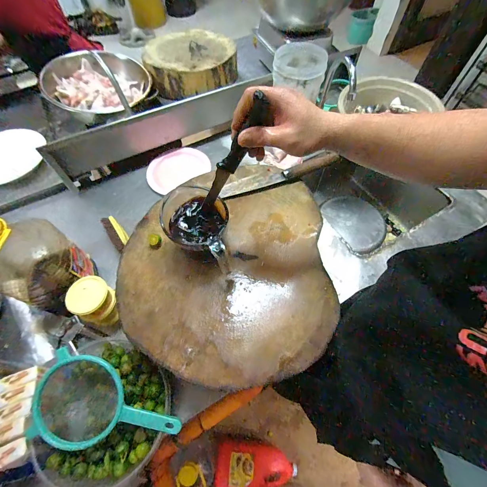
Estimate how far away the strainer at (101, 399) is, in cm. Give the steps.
Edge pixels: (34, 391), (182, 427)
Real span ≈ 27.5 cm
Apparent span = √((182 − 34)² + (427 − 391)²) = 152 px
Focal length ≈ 260 px
Distance = focal length × real span ÷ apparent span = 260 × 27.5 ÷ 152 = 47.0 cm
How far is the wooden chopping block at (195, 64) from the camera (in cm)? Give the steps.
Edge pixels: (143, 64), (237, 64)
Real span ≈ 38.8 cm
Apparent span = 237 − 143 = 94 px
Distance = focal length × real span ÷ apparent span = 260 × 38.8 ÷ 94 = 107.3 cm
